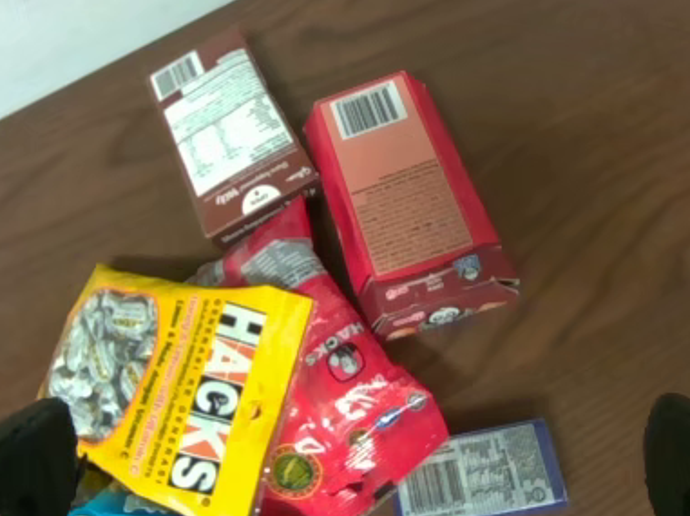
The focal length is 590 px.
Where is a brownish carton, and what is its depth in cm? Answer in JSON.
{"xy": [230, 134], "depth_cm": 37.5}
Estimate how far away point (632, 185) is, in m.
0.332
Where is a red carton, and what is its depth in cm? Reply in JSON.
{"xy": [401, 203], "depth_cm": 31.3}
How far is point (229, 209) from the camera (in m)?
0.355
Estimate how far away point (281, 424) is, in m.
0.281
